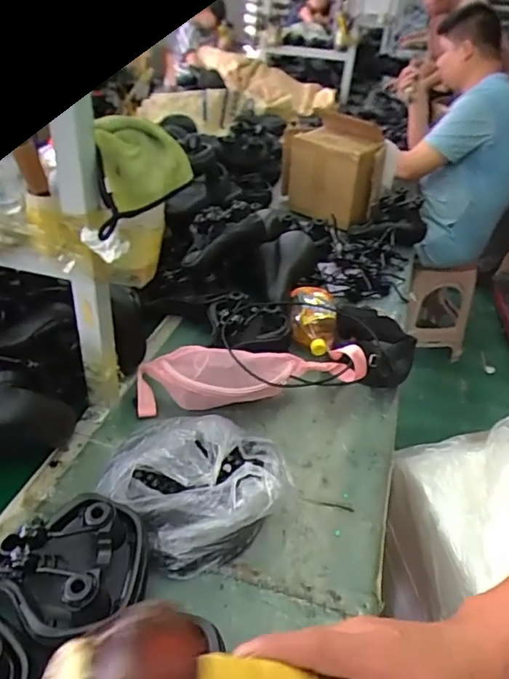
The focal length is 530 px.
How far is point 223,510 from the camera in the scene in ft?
2.306

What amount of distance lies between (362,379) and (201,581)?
1.557 feet

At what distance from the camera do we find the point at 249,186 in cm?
186.3

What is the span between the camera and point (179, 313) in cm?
122.5

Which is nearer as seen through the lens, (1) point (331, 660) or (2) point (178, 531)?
(1) point (331, 660)

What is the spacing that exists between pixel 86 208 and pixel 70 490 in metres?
0.434

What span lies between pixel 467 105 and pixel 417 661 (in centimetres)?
186.5

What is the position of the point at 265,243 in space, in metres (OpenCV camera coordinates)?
(0.026, -0.238, 1.312)

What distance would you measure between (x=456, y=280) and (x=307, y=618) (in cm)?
177.0

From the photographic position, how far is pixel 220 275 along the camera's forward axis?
1341 millimetres

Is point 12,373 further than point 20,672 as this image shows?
Yes

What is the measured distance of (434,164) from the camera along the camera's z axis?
1.899m

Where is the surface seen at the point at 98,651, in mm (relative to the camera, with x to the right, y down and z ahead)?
(-69, 138, 233)

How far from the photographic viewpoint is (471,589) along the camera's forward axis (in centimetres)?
90.1

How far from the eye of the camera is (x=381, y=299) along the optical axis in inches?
52.07

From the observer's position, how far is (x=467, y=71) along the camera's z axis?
198.5 cm

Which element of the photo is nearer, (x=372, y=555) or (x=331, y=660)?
(x=331, y=660)

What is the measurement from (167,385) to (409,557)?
0.580 meters

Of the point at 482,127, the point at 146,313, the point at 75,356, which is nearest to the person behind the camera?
the point at 75,356

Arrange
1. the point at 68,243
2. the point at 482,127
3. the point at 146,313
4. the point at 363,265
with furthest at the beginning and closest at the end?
1. the point at 482,127
2. the point at 363,265
3. the point at 146,313
4. the point at 68,243

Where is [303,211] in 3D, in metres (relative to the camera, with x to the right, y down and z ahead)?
(0.170, -0.442, 1.827)

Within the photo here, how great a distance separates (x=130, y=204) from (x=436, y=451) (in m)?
0.795

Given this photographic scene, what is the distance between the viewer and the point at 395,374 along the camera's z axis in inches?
41.07
